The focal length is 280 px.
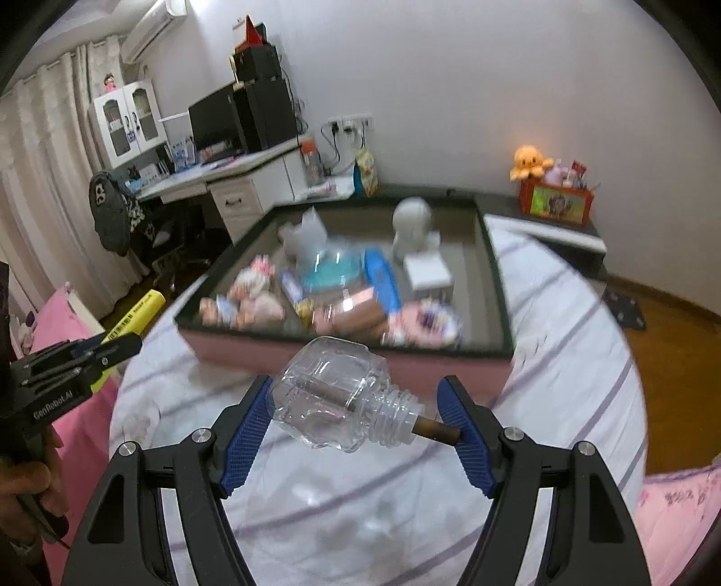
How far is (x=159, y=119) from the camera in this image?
1479 millimetres

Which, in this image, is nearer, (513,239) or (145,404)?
(145,404)

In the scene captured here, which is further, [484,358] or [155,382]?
[155,382]

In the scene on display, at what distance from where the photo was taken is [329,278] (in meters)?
0.30

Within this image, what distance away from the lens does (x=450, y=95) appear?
907 mm

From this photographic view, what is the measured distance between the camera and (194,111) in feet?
3.98

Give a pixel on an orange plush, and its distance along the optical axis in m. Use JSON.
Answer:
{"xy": [530, 160], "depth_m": 0.830}

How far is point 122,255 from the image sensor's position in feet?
4.26

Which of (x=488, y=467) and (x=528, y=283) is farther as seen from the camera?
(x=528, y=283)

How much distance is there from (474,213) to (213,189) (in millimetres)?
1245

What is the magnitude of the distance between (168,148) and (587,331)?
2.72 metres

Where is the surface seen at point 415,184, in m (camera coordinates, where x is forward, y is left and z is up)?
(1.296, -0.306, 0.635)

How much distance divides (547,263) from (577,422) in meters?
0.19

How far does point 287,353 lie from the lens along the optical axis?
192mm

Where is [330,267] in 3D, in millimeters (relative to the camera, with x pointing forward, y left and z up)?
(306, 28, 46)

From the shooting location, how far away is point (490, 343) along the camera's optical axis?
0.20 m

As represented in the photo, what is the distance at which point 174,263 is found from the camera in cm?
173.3

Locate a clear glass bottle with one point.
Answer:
(334, 401)

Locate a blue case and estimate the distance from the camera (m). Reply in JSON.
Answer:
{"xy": [383, 280], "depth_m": 0.264}

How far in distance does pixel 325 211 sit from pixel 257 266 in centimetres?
12.1
